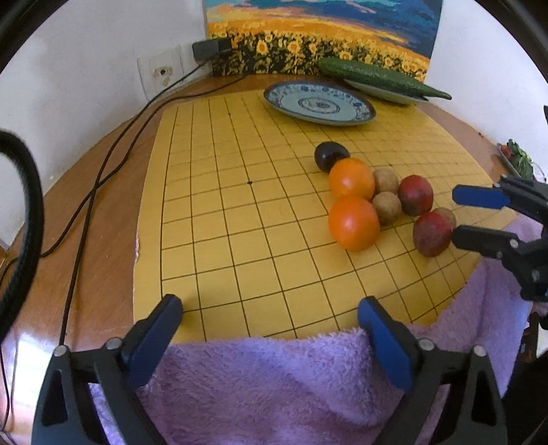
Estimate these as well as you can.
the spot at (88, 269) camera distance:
0.122 metres
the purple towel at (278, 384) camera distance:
0.082 metres
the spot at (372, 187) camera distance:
0.142 metres
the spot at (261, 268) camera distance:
0.128 metres
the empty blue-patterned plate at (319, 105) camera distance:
0.263 metres
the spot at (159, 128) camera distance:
0.236 metres
